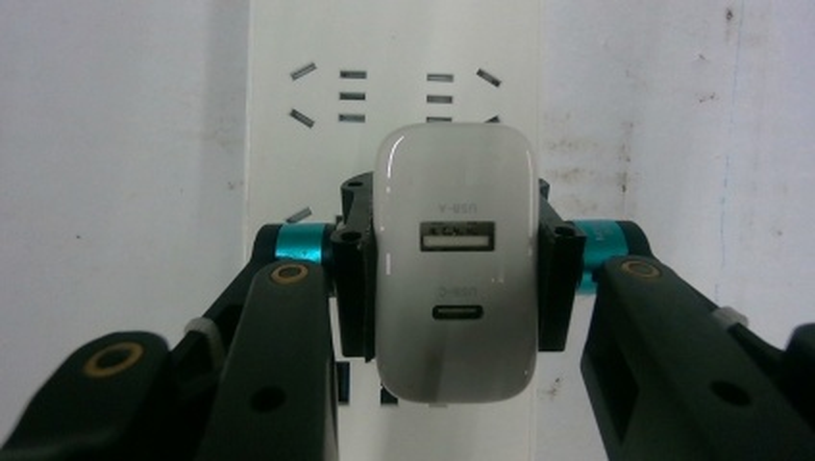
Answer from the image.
Q: Could you tell me whether the white USB charger would fit into a gap 2.4 cm wide? (Y/N)
A: N.
Q: Looking at this picture, how long is the white USB charger?
A: 6.1 cm.
Q: Which lies at the greater depth: the strip or the white USB charger?
A: The strip.
